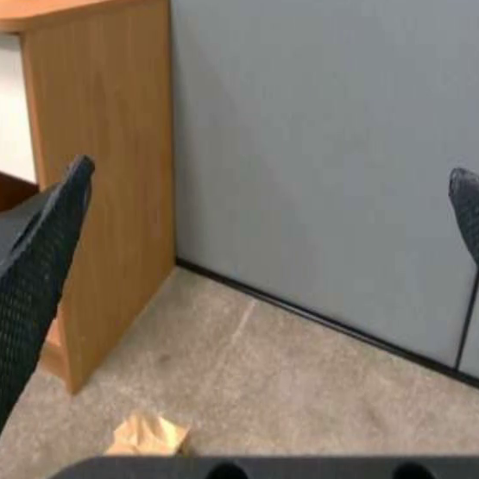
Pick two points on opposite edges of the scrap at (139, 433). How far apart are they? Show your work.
Physical span ≈ 9.9 cm
Edges: (112, 433), (189, 434)
Apparent span = √((189 - 112)² + (434 - 433)²) = 77 px
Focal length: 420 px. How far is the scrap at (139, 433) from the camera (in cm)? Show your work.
Distance from the camera = focal length × physical span / apparent span = 420 × 9.9 / 77 = 54.0 cm
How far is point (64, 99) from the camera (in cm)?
55.4
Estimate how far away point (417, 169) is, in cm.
63.9
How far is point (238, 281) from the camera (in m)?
0.862
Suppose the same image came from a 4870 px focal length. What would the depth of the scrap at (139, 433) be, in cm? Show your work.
Distance from the camera = focal length × physical span / apparent span = 4870 × 9.9 / 77 = 626.1 cm
